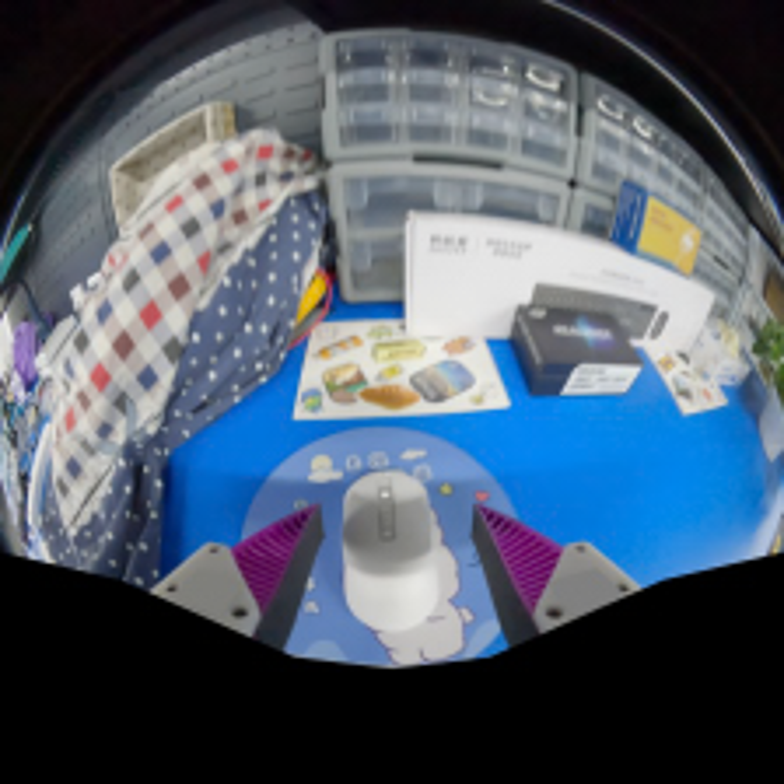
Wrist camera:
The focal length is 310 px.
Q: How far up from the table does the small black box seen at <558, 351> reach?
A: I'd say 5.4 cm.
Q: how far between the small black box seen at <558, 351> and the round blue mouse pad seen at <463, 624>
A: approx 25.0 cm
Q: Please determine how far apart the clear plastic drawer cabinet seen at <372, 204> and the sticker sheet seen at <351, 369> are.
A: About 18.6 cm.
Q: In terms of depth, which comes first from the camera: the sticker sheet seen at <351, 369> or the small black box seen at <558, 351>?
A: The small black box is closer.
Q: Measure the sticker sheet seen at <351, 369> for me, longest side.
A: close to 21.2 cm
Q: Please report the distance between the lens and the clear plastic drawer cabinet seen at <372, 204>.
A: Around 29.3 cm.
